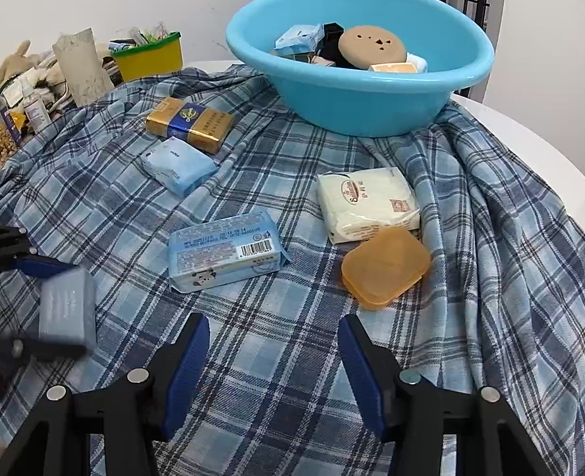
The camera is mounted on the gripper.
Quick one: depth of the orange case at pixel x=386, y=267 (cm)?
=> Somewhere near 18.2 centimetres.
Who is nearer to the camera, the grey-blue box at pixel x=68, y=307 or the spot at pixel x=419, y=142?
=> The grey-blue box at pixel x=68, y=307.
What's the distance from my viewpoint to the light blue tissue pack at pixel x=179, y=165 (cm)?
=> I'd say 24.2 centimetres.
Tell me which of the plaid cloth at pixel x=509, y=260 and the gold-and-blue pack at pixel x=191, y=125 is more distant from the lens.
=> The farther one is the gold-and-blue pack.
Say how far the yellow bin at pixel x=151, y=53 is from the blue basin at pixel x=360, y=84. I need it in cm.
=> Just about 46.6 centimetres.
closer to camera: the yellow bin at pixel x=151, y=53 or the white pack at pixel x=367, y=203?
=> I'd say the white pack.
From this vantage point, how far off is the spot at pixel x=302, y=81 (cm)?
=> 20.8 centimetres, roughly.
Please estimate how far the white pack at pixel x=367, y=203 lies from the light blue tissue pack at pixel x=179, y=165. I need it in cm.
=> roughly 16.4 centimetres
